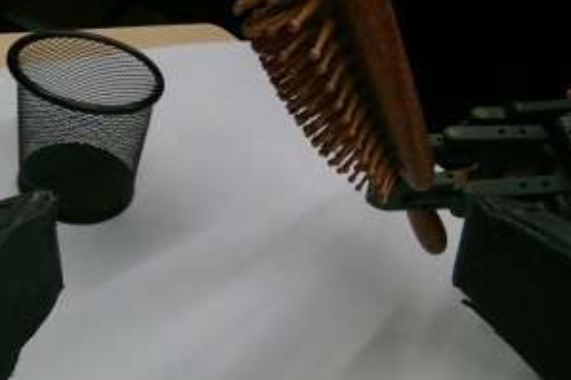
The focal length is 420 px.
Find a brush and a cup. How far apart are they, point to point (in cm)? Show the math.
Brush: at (358, 140), depth ~ 15.6 cm
Cup: at (88, 81), depth ~ 28.2 cm
Gap across the image ~ 15.7 cm
Depth gap = 28.2 - 15.6 = 12.6 cm
Distance = sqrt(gap across the image**2 + depth gap**2) = sqrt(15.7**2 + 12.6**2) = 20.1 cm
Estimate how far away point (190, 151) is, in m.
0.387
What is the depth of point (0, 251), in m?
0.070
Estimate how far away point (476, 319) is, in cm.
35.3
